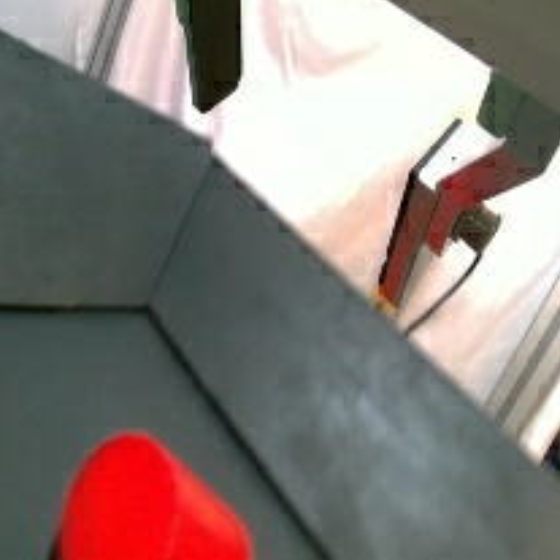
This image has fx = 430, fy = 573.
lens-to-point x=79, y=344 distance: 42.1 cm.
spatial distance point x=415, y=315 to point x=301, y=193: 23.4 cm.
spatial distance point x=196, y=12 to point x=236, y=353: 38.8 cm.
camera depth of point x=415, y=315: 60.7 cm.
